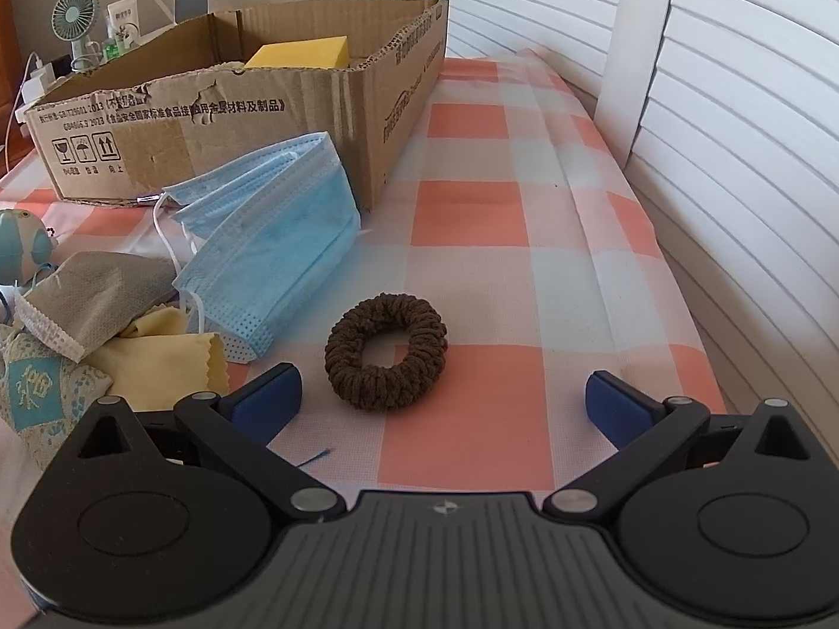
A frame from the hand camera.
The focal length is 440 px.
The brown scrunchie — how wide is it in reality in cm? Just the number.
4.1
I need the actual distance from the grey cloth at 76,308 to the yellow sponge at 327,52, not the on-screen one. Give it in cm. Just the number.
23.0
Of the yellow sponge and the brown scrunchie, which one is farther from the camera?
yellow sponge
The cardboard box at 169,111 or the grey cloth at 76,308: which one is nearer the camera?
grey cloth
